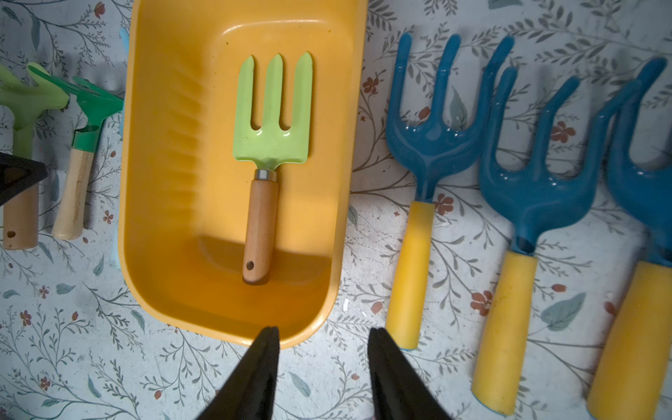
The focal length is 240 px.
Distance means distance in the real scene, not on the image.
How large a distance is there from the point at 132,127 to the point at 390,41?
210mm

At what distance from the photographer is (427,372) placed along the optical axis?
7.59 inches

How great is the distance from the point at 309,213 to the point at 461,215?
0.12 meters

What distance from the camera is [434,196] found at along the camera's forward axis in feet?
0.62

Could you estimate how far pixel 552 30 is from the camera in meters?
0.17

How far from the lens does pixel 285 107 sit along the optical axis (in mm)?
213

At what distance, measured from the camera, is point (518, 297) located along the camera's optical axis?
16.2 centimetres

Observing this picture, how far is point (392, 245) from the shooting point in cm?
19.7

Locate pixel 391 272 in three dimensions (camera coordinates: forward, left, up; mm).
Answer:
(198, -54, -51)

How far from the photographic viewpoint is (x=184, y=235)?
222mm

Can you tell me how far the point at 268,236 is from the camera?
0.20 meters

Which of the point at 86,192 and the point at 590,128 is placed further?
the point at 86,192

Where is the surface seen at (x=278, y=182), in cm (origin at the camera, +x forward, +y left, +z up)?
(21.7, 4.5, 2.1)

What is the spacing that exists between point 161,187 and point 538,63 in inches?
12.10

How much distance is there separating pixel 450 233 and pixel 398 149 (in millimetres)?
75

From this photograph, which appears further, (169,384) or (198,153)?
(169,384)
